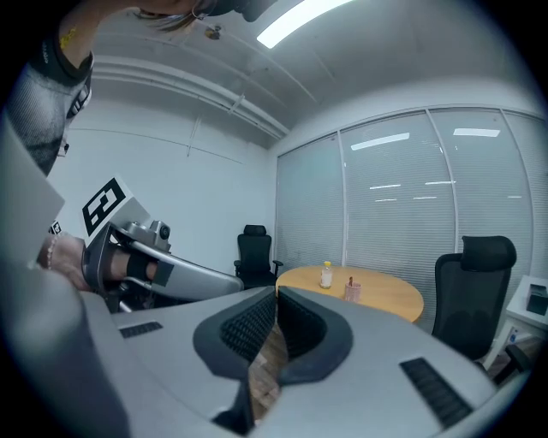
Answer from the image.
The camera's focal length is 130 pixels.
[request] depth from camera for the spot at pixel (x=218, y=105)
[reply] 1.36 metres
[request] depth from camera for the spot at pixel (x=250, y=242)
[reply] 2.00 metres
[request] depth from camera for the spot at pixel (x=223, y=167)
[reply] 1.85 metres
